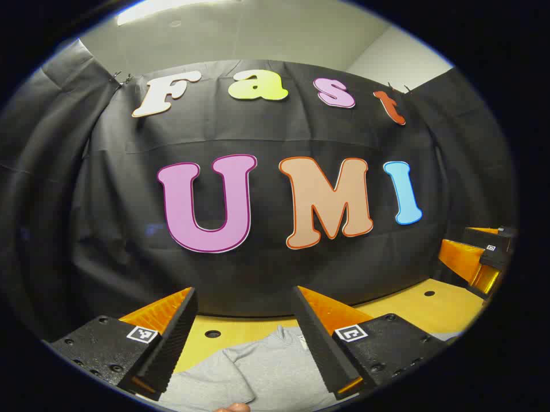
Question: how far away is the surface at (x=140, y=330) from the camera in this shot
Roughly is fine.
Answer: 5 cm

Question: What's the depth to the surface at (x=274, y=344)? Roughly is fine.
Answer: 37 cm

Question: Find the distance between the surface at (x=215, y=303) and the camera. Roughly is fine.
Answer: 53 cm

Question: the depth at the surface at (x=305, y=191)? Roughly is fine.
Answer: 57 cm

Question: Please compute the straight-line distance between the surface at (x=274, y=344) and the surface at (x=215, y=303). Roughly is fine.
Answer: 27 cm

Question: how far away is the surface at (x=184, y=242) from the camera in this shot
Roughly is fine.
Answer: 52 cm

